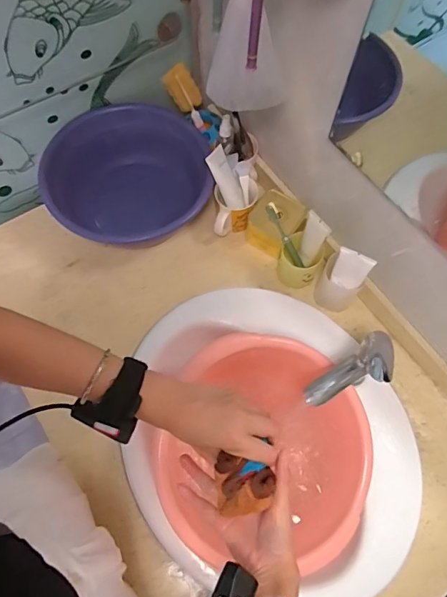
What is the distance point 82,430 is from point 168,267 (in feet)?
1.11

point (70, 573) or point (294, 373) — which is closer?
point (70, 573)

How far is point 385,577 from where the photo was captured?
2.172ft

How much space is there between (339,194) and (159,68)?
43.9 centimetres

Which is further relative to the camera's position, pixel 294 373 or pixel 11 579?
pixel 294 373

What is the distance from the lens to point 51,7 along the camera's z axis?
70.4cm

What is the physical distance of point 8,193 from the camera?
36.61 inches

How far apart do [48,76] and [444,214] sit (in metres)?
0.87

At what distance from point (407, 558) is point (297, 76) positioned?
0.75 metres

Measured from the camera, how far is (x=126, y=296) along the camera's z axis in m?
0.85

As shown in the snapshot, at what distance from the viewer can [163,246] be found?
89.8 cm

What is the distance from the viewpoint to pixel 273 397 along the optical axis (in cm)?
78.1

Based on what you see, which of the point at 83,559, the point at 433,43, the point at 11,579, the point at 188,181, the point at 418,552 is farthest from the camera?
the point at 433,43

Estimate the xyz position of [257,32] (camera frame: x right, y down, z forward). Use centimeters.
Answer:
(4.3, -34.1, 57.6)

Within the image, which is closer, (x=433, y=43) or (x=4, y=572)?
(x=4, y=572)

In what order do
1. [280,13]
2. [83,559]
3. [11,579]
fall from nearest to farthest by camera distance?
[11,579] < [83,559] < [280,13]

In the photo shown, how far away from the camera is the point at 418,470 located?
2.387 feet

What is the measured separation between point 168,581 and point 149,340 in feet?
1.25

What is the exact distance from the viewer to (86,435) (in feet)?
2.48

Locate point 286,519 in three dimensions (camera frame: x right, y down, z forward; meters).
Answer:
(0.065, 0.229, 0.454)

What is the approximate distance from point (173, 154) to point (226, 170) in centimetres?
12.4

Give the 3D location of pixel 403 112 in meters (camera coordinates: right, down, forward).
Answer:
(0.411, -0.424, 1.017)

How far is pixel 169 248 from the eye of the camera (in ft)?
2.95
